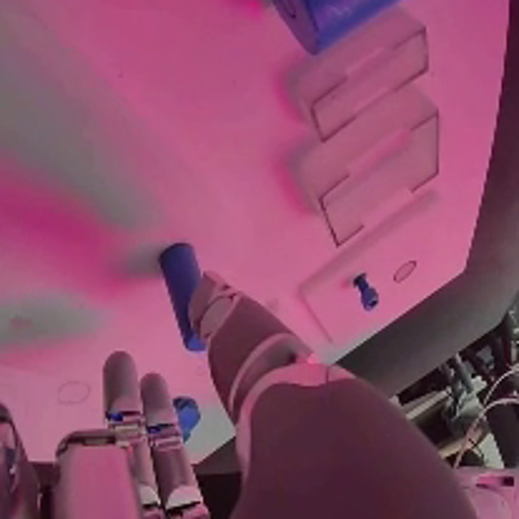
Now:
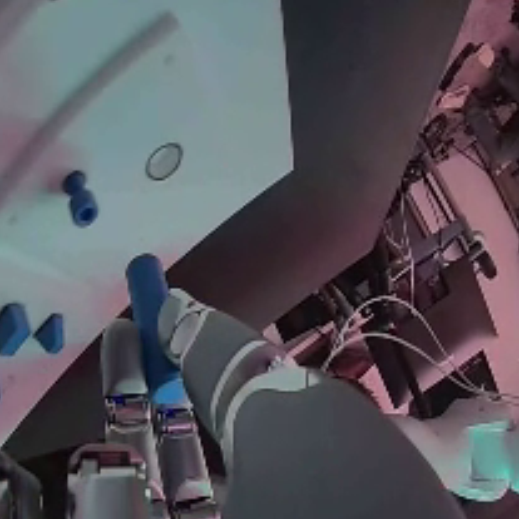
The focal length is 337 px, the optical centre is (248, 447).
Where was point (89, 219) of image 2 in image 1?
[373, 306]
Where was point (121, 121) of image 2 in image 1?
[393, 246]
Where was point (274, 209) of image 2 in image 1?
[444, 298]
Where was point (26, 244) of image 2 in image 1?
[315, 311]
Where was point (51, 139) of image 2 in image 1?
[353, 256]
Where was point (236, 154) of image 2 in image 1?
[436, 264]
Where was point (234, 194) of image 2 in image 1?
[426, 289]
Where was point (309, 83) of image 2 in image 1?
[485, 217]
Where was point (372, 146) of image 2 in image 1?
[514, 249]
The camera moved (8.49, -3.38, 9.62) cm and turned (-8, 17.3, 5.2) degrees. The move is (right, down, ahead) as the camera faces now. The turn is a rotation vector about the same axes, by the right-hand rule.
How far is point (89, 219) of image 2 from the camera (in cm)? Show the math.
In image 1: (373, 306)
Lens distortion: too large to triangulate
Depth by eye ≈ 13.3 cm
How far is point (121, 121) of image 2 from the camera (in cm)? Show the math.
In image 1: (393, 246)
Lens distortion: too large to triangulate
Depth by eye ≈ 12.0 cm
